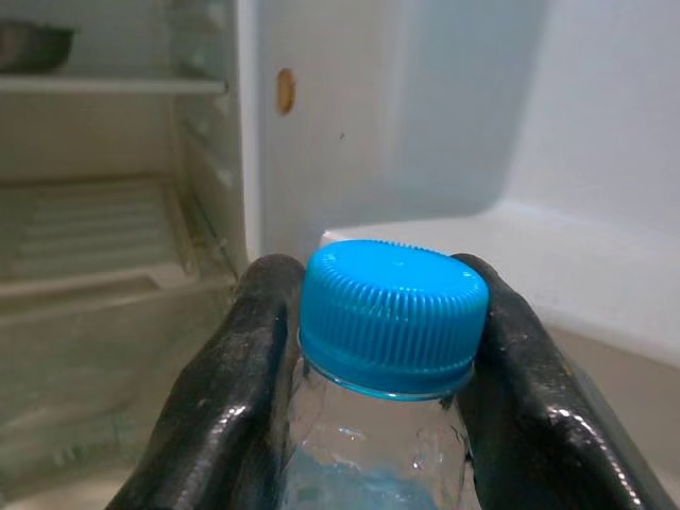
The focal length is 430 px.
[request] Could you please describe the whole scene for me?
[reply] The view looks into an open, mostly empty white refrigerator with shelves on the left and the door on the right. Two black gripper fingers are in the foreground, on either side of a clear plastic bottle with a blue cap. A metal bowl is partly visible on the upper shelf.
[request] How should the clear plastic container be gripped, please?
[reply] Gently, keeping it upright to avoid crushing it.
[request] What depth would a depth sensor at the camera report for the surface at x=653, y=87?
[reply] About 144 mm.
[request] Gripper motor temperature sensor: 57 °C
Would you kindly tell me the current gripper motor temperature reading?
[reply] The gripper motor temperature reads 57 °C.
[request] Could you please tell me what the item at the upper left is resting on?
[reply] The metal bowl is resting on the upper shelf of the refrigerator.
